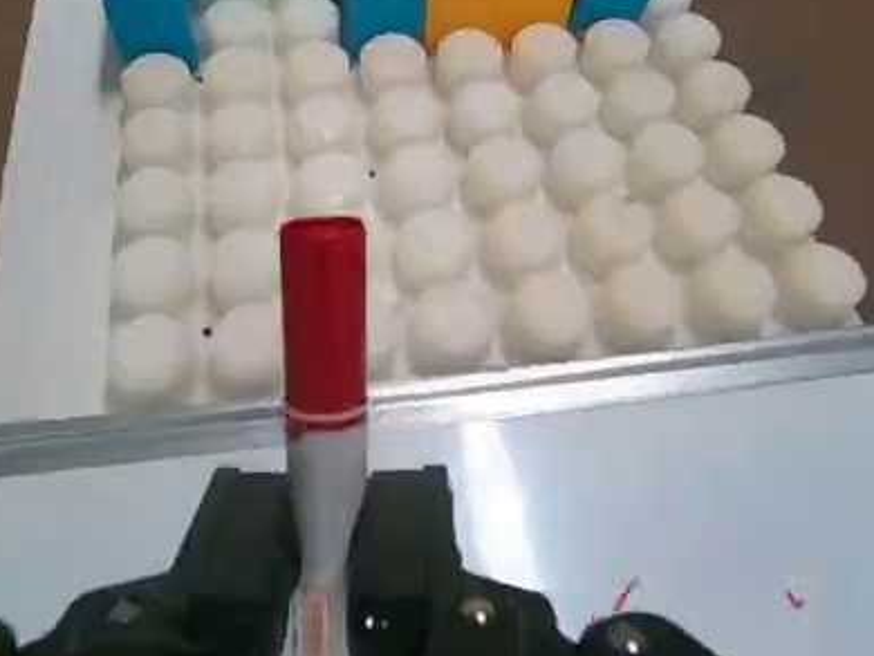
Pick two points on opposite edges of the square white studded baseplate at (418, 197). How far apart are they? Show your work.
Physical size ≈ 32.1 cm
Edge pixels: (14, 128), (860, 273)
Apparent size = √((860 - 14)² + (273 - 128)²) = 858 px
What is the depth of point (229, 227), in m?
0.298
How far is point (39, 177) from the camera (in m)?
0.336
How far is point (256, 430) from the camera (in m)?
0.257
